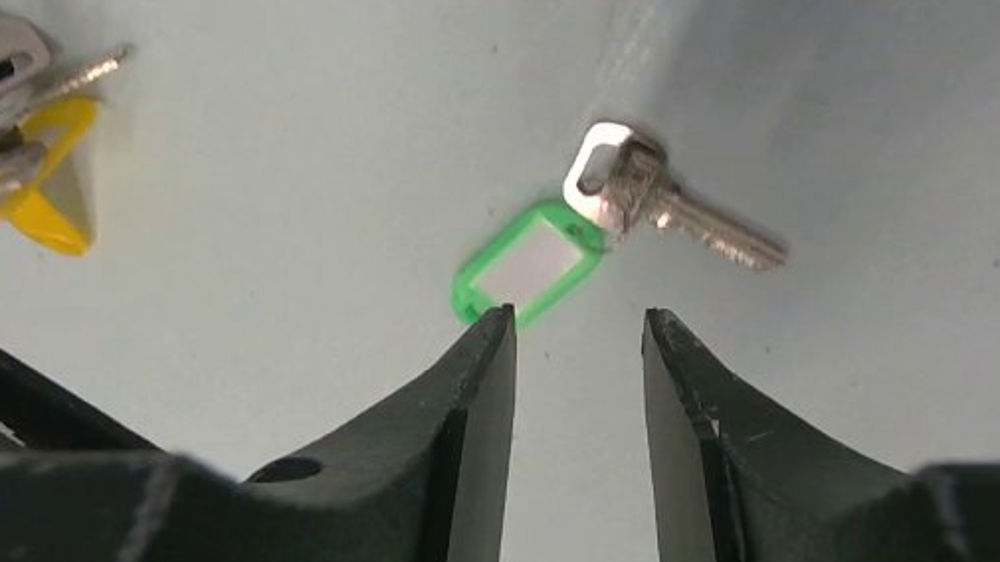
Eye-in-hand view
1. Checking alignment with the silver key at (680, 206): does the arm go left or right?
right
2. if the hand moves 2 cm straight ahead, does it still fall short of the silver key at (680, 206)
Answer yes or no.
yes
3. L/R offset to the green key at (527, 262) from the tips, in cm? Number only. Use signs: + is right.
-1.3
